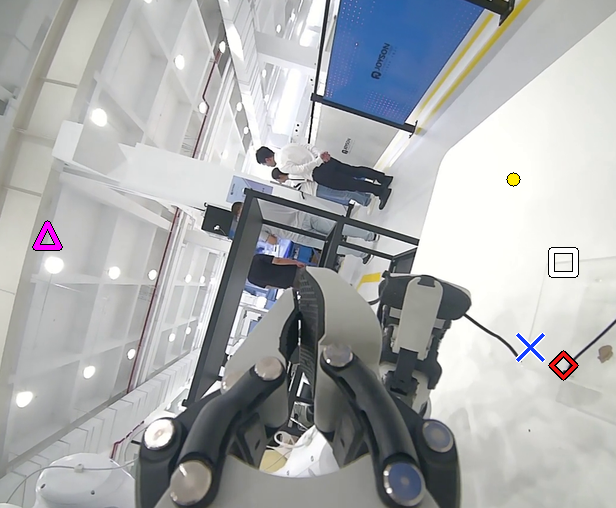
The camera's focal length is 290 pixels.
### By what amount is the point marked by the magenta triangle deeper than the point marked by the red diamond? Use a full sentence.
The range offset of the point marked by the magenta triangle beyond the point marked by the red diamond is 384.8 centimetres.

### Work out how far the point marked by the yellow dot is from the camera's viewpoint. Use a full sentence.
The z-distance from the camera to the point marked by the yellow dot is 42.0 centimetres.

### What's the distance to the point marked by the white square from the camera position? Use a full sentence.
Looking through the camera, the point marked by the white square is about 29.8 centimetres away.

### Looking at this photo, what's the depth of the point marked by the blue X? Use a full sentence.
The range from the camera to the point marked by the blue X is 31.5 centimetres.

